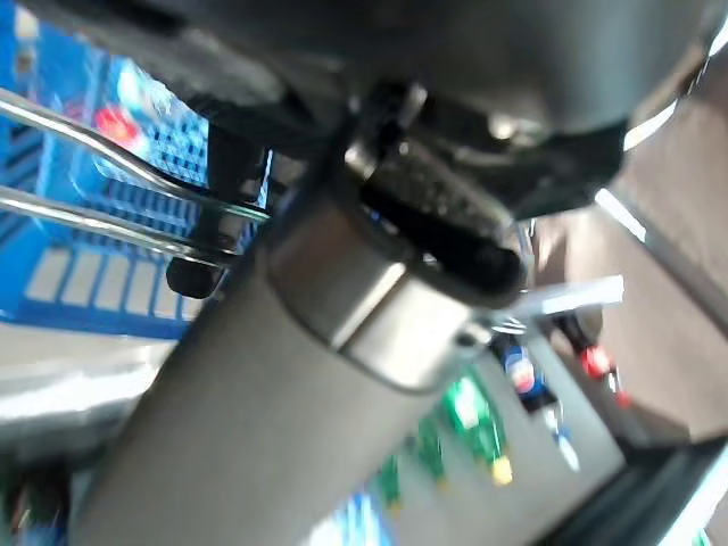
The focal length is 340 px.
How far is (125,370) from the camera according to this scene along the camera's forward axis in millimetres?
338

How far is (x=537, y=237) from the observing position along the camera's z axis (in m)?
1.326

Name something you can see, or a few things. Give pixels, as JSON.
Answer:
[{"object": "handle wires", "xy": [96, 223]}]

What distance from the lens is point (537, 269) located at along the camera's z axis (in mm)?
1340

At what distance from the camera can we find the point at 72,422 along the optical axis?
341 millimetres

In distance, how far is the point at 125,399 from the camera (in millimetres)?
345

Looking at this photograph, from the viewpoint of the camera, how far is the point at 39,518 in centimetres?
39.8
